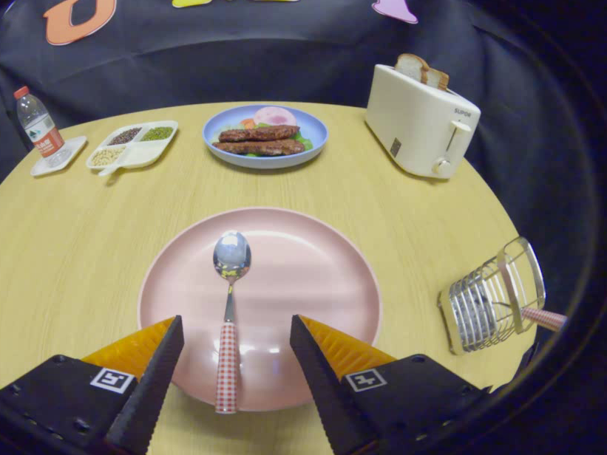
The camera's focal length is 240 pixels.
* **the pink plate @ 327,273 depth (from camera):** 22.2cm
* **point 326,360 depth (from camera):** 9.5cm
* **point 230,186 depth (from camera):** 29.2cm
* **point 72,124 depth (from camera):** 39.7cm
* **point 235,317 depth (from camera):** 17.8cm
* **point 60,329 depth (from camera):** 11.5cm
